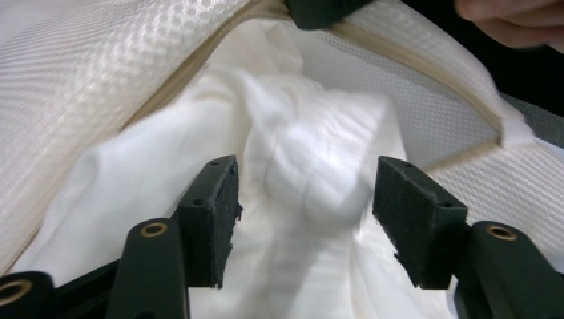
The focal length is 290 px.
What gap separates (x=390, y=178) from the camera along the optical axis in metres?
0.105

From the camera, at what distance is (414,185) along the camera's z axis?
8.8cm

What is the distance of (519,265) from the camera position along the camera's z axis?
0.060 meters

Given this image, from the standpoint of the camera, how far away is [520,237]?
0.069 meters

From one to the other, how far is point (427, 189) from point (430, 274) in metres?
0.024

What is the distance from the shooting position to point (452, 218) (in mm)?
76

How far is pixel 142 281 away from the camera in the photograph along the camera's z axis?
0.055 meters

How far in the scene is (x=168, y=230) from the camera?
7.0 cm

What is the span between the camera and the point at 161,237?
68 millimetres

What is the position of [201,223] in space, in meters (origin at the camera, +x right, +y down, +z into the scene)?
(-0.021, 0.017, 0.075)

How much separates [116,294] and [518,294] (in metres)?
0.073

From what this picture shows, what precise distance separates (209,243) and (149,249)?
0.053 feet

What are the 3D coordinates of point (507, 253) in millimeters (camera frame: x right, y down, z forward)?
(50, 21, 63)

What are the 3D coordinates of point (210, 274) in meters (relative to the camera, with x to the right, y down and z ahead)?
(-0.019, 0.031, 0.077)

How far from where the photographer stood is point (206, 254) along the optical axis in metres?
0.076
